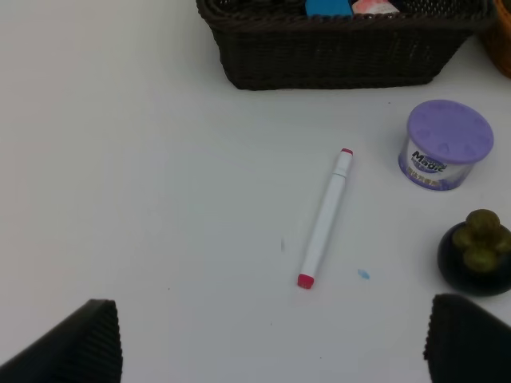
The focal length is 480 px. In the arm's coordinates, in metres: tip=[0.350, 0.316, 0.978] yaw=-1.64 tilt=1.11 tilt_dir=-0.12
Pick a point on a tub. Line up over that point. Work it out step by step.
Tub: at (446, 145)
Where the gripper would land: below the image
Offset right in the image ≈ 0.188 m
Offset up in the image ≈ 0.261 m
Image right, in the arm's axes = (cos(yaw), sin(yaw)) = (cos(-1.64), sin(-1.64)) = (-0.069, -0.998)
Image up, in the arm's axes = (-sin(yaw), cos(yaw)) = (0.998, -0.069)
Move = offset right × image right + offset up × image up = 0.188 × (-0.069, -0.998) + 0.261 × (0.998, -0.069) = (0.248, -0.206) m
Goal = tip + move = (0.350, 0.316) + (0.248, -0.206) = (0.598, 0.110) m
Distance to move = √(0.248² + (-0.206)²) = 0.322 m
Already lined up (within 0.02 m)? 0.322 ≥ 0.02, so no
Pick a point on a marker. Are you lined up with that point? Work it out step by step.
Marker: at (325, 219)
Where the gripper would land: below the image
Offset right in the image ≈ 0.083 m
Offset up in the image ≈ 0.206 m
Image right, in the arm's axes = (cos(yaw), sin(yaw)) = (cos(-1.64), sin(-1.64)) = (-0.069, -0.998)
Image up, in the arm's axes = (-sin(yaw), cos(yaw)) = (0.998, -0.069)
Move = offset right × image right + offset up × image up = 0.083 × (-0.069, -0.998) + 0.206 × (0.998, -0.069) = (0.200, -0.097) m
Goal = tip + move = (0.350, 0.316) + (0.200, -0.097) = (0.550, 0.219) m
Distance to move = √(0.200² + (-0.097)²) = 0.222 m
Lined up (within 0.02 m)? 0.222 ≥ 0.02, so no
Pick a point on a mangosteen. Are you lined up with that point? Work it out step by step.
Mangosteen: at (477, 251)
Where the gripper would land: below the image
Offset right in the image ≈ 0.187 m
Offset up in the image ≈ 0.151 m
Image right, in the arm's axes = (cos(yaw), sin(yaw)) = (cos(-1.64), sin(-1.64)) = (-0.069, -0.998)
Image up, in the arm's axes = (-sin(yaw), cos(yaw)) = (0.998, -0.069)
Move = offset right × image right + offset up × image up = 0.187 × (-0.069, -0.998) + 0.151 × (0.998, -0.069) = (0.138, -0.197) m
Goal = tip + move = (0.350, 0.316) + (0.138, -0.197) = (0.488, 0.119) m
Distance to move = √(0.138² + (-0.197)²) = 0.241 m
Lined up (within 0.02 m)? 0.241 ≥ 0.02, so no
